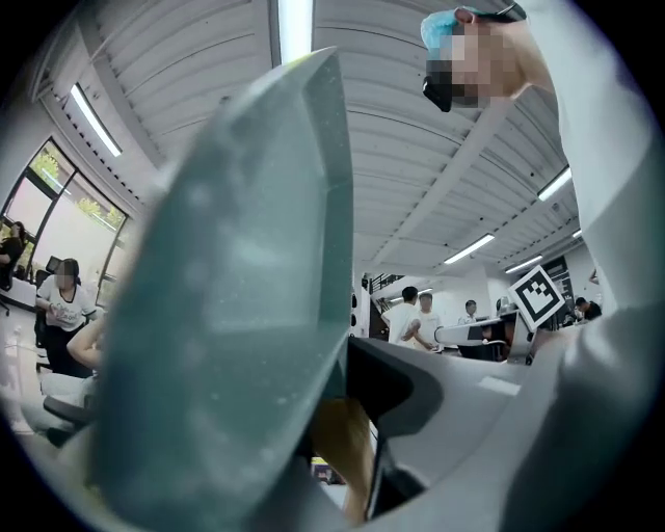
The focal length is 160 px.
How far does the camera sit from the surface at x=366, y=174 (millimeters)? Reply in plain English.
The distance from the camera to the surface at x=366, y=174 is 1804mm.
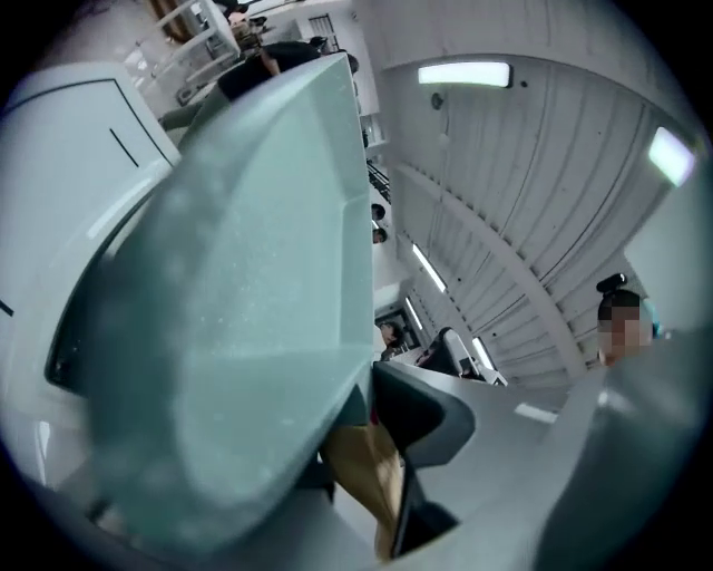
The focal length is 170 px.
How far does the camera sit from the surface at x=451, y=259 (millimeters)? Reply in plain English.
The distance from the camera to the surface at x=451, y=259 is 3032mm.
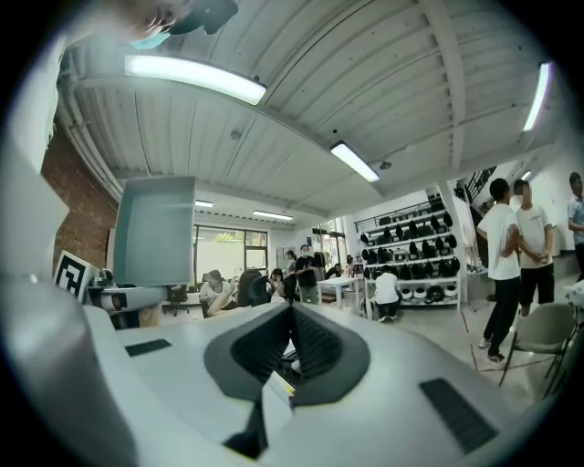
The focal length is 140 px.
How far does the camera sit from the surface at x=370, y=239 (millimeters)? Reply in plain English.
The distance from the camera to the surface at x=370, y=239 is 3068mm.
